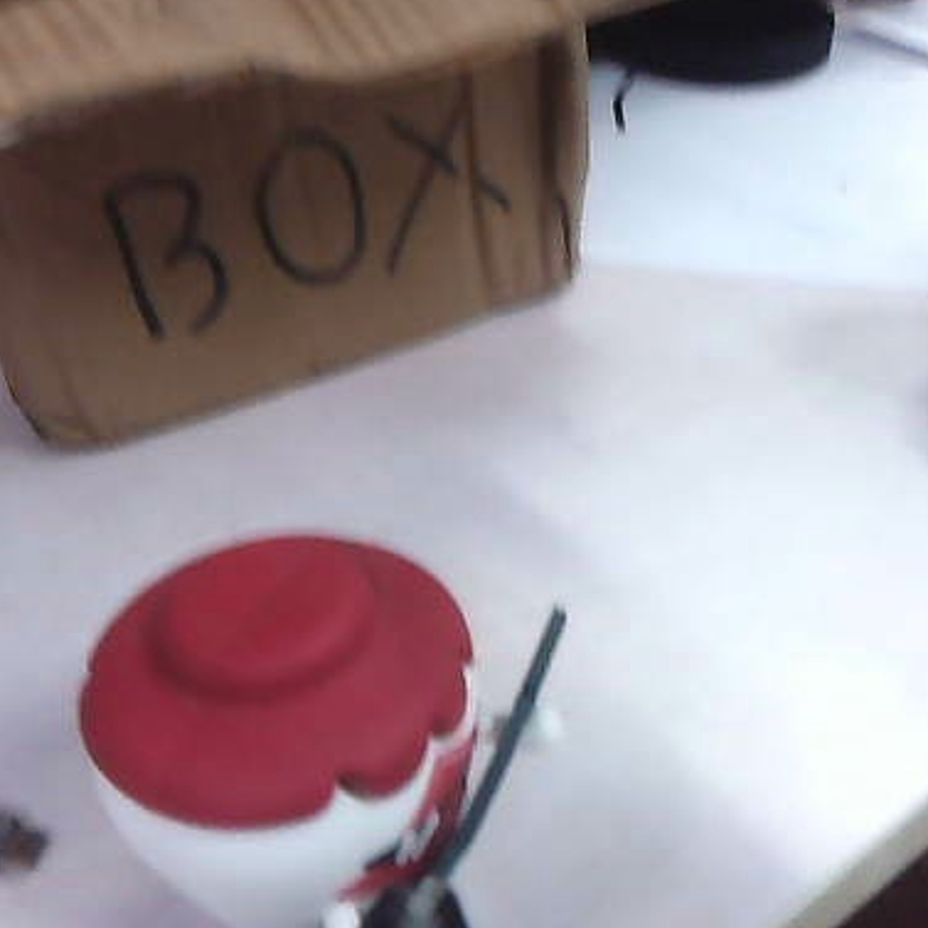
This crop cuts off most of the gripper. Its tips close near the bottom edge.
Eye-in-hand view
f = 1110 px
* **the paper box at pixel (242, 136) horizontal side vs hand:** left
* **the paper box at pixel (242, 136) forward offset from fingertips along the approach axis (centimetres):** 25.1
